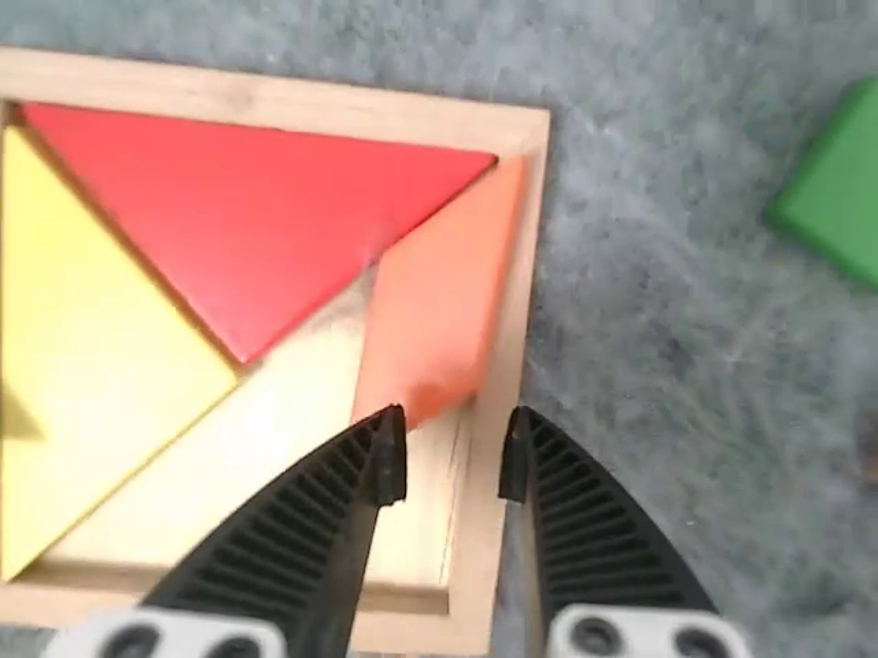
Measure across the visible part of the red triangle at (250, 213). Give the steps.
Physical span ≈ 4.9 cm
Endpoints: (234, 359), (260, 127)
Span in pixels = sqrt((260 - 234)^2 + (359 - 127)^2) = 233 px
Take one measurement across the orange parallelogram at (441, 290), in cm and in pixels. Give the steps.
Physical span ≈ 2.7 cm
Endpoints: (377, 276), (499, 304)
Span in pixels = sqrt((499 - 377)^2 + (304 - 276)^2) = 125 px
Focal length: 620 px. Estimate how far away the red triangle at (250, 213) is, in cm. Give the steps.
Depth = focal length * physical span / span in pixels = 620 * 4.9 / 233 = 13.0 cm
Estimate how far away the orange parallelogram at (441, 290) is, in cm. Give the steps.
Depth = focal length * physical span / span in pixels = 620 * 2.7 / 125 = 13.4 cm
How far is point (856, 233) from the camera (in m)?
0.136
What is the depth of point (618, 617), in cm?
7.4
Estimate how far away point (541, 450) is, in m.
0.115
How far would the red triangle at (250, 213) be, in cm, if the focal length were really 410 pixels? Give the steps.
Depth = focal length * physical span / span in pixels = 410 * 4.9 / 233 = 8.6 cm
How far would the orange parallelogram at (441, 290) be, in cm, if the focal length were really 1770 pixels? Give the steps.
Depth = focal length * physical span / span in pixels = 1770 * 2.7 / 125 = 38.2 cm
